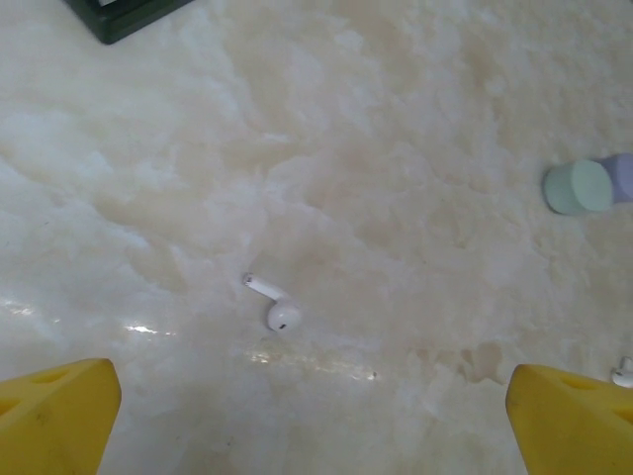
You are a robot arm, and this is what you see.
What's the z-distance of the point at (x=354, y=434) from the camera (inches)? Its depth is about 7.9in.
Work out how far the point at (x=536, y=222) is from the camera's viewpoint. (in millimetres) The point at (x=536, y=222) sits about 299mm away.
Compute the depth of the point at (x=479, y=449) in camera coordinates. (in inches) Depth: 9.4in.
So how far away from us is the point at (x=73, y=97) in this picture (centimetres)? It's 15.9cm away.
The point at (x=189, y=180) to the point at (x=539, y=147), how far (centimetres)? Somewhere around 28.1cm.
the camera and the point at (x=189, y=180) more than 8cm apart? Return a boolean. True
